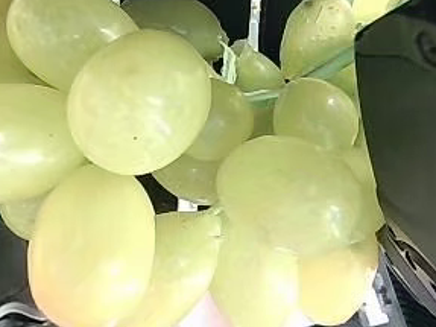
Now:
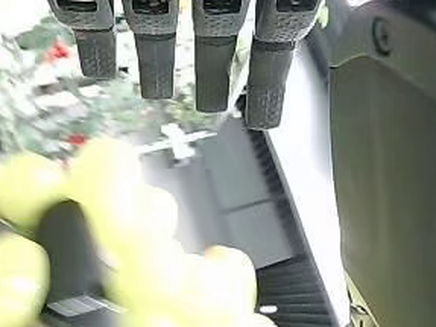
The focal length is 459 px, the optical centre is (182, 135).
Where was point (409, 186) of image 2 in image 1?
on the gripper
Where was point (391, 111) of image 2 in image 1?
on the gripper
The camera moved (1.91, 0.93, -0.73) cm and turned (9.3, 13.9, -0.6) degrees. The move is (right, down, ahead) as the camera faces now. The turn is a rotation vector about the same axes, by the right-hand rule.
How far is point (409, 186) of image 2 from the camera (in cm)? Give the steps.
In image 1: it moves with the camera, so can't triangulate
Depth ≈ 7.1 cm
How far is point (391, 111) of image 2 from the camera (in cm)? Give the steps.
In image 1: it moves with the camera, so can't triangulate
Depth ≈ 6.9 cm
